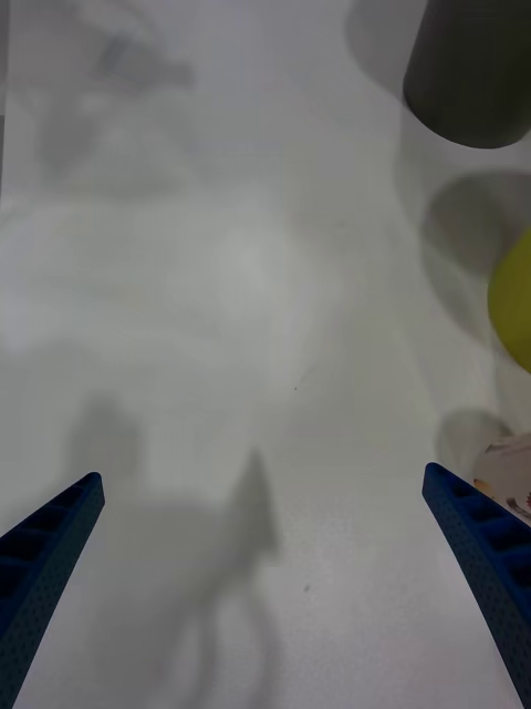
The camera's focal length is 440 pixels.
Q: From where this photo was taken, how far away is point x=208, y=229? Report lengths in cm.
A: 38.9 centimeters
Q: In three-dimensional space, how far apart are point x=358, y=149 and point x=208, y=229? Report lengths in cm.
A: 19.2 centimeters
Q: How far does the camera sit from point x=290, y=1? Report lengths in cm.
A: 52.4 centimeters
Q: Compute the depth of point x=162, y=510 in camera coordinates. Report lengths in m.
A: 0.299 meters
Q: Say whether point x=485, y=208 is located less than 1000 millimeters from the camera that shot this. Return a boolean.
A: true
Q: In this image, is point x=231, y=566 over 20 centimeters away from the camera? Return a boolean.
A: true
